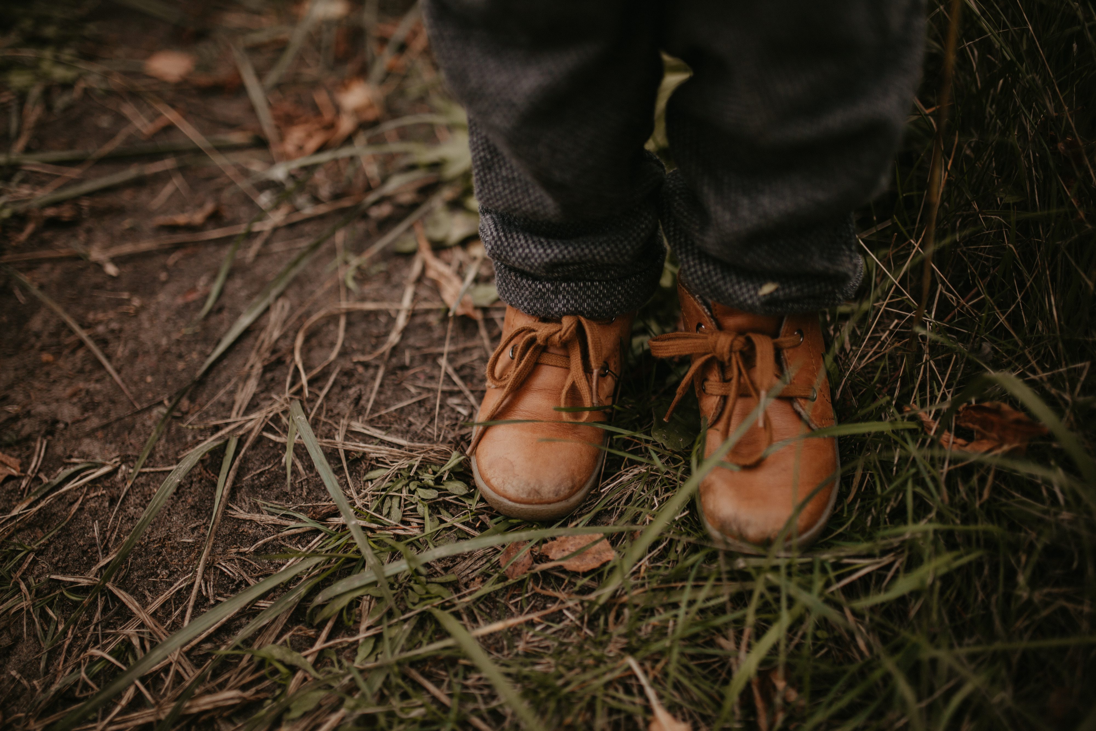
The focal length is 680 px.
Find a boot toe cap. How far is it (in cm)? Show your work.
Position in the image: (536, 464)
Edge pixels: (476, 463), (600, 464)
Apparent span = sqrt((600 - 476)^2 + (464 - 463)^2) = 124 px
Physical span ≈ 6.5 cm
Distance = focal length * physical span / apparent span = 680 * 6.5 / 124 = 35.6 cm
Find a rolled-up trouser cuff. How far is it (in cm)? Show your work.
Position in the image: (763, 284)
Edge pixels: (680, 275), (853, 295)
Apparent span = sqrt((853 - 680)^2 + (295 - 275)^2) = 174 px
Physical span ≈ 8.5 cm
Distance = focal length * physical span / apparent span = 680 * 8.5 / 174 = 33.2 cm
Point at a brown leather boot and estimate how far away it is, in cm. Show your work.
Position in the image: (789, 415)
Edge pixels: (732, 308), (787, 547)
Apparent span = sqrt((787 - 732)^2 + (547 - 308)^2) = 245 px
Physical span ≈ 12.4 cm
Distance = focal length * physical span / apparent span = 680 * 12.4 / 245 = 34.4 cm
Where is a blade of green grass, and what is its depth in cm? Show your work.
Position in the image: (338, 498)
Edge pixels: (292, 401), (395, 605)
Apparent span = sqrt((395 - 292)^2 + (605 - 401)^2) = 229 px
Physical span ≈ 12.1 cm
Distance = focal length * physical span / apparent span = 680 * 12.1 / 229 = 35.9 cm
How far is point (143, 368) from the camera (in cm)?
45.8
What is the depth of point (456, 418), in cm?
42.2
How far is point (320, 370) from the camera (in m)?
0.449
